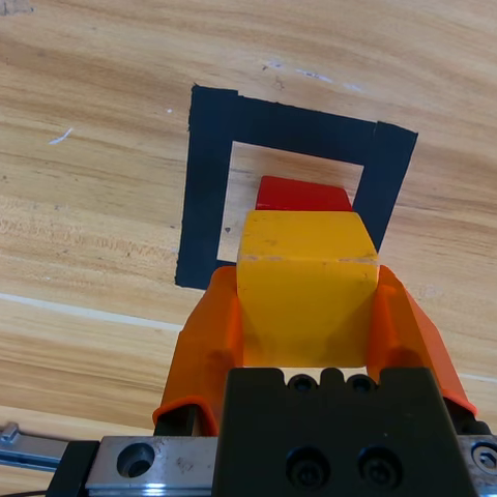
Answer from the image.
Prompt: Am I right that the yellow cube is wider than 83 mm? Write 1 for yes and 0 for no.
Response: 0

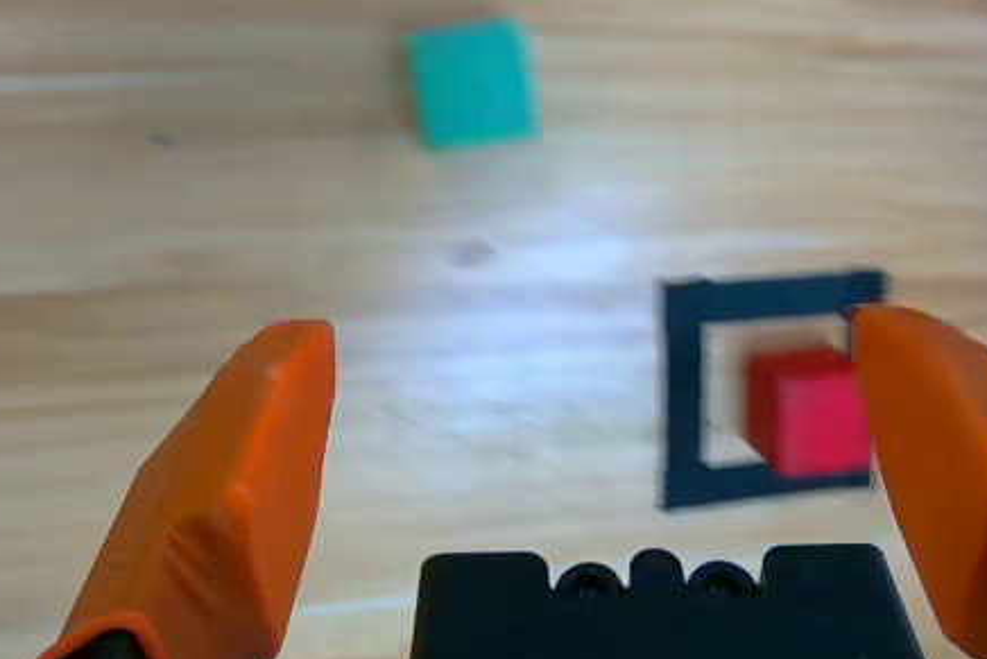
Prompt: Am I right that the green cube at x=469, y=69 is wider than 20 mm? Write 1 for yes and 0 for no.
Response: 1

